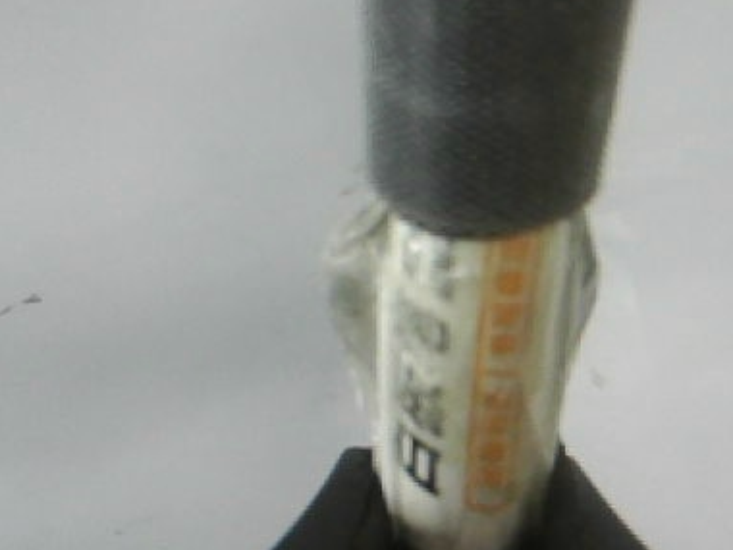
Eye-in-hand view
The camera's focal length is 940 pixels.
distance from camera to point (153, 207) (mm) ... 151
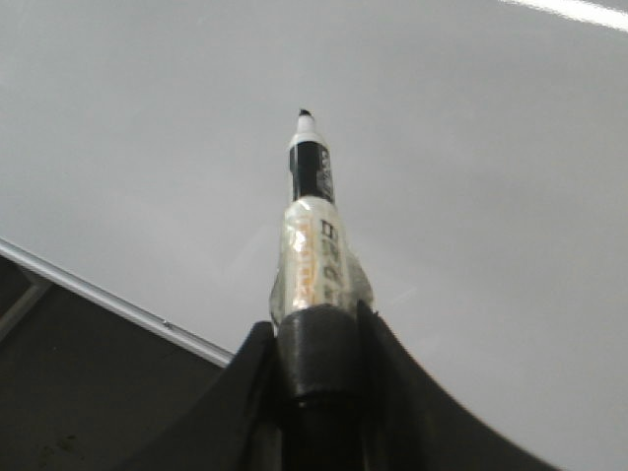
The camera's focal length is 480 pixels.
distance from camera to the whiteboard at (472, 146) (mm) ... 282
